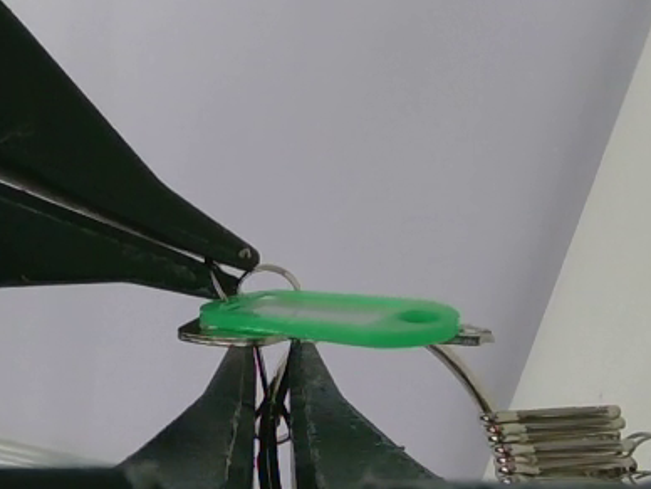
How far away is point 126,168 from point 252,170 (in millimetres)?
616

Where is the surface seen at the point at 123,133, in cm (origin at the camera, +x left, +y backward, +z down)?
(22.5, -72.1, -12.3)

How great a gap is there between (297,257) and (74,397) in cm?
37.2

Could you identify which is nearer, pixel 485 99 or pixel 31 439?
pixel 485 99

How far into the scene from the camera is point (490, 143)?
0.698 meters

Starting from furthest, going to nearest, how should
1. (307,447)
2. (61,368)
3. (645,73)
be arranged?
(61,368), (645,73), (307,447)

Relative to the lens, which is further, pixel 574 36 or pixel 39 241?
pixel 574 36

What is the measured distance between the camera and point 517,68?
2.196ft

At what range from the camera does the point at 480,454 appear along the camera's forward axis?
843 millimetres

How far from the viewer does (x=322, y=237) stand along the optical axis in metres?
0.749

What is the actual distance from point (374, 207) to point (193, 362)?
1.000 feet

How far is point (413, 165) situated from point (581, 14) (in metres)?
0.211

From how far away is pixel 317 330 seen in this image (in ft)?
0.404

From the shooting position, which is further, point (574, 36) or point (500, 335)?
point (500, 335)

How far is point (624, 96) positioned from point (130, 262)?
662 mm

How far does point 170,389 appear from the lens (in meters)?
0.839

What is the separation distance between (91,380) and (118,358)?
55mm

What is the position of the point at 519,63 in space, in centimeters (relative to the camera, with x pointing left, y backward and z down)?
(-19.0, -66.7, -17.8)

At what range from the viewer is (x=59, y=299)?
31.61 inches

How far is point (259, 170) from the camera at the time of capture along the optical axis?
0.724 metres

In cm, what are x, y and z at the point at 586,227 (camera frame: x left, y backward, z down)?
(-25.5, -66.2, -1.6)

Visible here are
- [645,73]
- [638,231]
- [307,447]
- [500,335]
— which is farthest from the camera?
[500,335]

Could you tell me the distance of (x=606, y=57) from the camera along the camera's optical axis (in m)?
0.660
